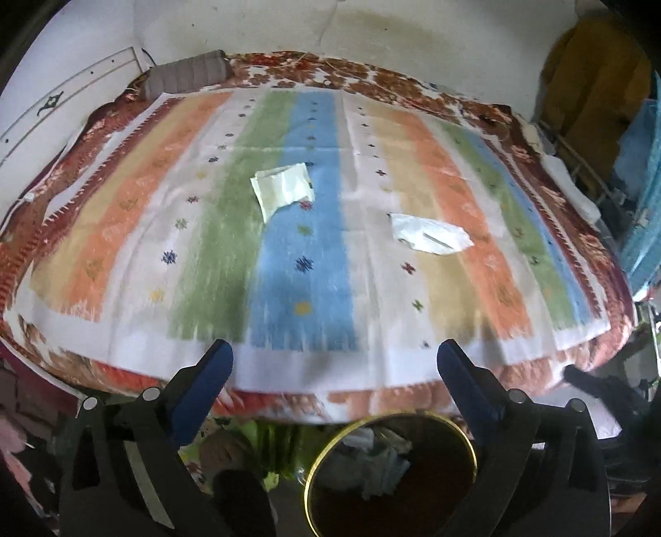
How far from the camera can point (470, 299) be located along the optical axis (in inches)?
13.18

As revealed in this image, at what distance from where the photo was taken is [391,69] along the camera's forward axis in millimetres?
862

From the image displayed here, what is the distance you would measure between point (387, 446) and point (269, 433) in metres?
0.301

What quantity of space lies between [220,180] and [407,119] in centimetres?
64.1

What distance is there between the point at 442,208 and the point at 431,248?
12.7cm

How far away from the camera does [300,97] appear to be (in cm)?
65.3

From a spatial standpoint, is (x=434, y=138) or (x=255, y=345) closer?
(x=255, y=345)

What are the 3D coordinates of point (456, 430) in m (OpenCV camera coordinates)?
(0.172, 0.221, 0.277)

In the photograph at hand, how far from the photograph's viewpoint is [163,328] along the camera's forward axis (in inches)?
9.47

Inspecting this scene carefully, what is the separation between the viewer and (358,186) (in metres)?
0.434

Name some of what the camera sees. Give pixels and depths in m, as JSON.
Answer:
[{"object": "pale wrapper", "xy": [283, 188], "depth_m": 0.328}, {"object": "striped sheet", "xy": [123, 231], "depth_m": 0.294}]

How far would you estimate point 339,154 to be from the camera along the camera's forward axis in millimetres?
487

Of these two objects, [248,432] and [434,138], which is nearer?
[248,432]

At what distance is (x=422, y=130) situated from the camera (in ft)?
2.184

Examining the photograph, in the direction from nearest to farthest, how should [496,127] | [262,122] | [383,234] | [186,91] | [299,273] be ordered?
[299,273]
[383,234]
[262,122]
[186,91]
[496,127]

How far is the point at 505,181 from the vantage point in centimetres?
60.9

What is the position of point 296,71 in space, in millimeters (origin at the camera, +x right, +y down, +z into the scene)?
(-152, -806, 768)

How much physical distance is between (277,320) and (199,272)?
4.72 inches
